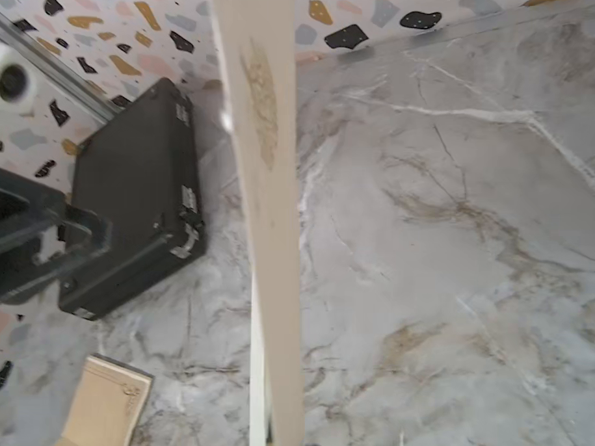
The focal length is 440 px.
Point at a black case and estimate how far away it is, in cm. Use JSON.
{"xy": [134, 179], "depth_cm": 59.0}
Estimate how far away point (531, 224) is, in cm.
35.9
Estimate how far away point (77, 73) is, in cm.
79.7
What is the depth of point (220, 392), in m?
0.450
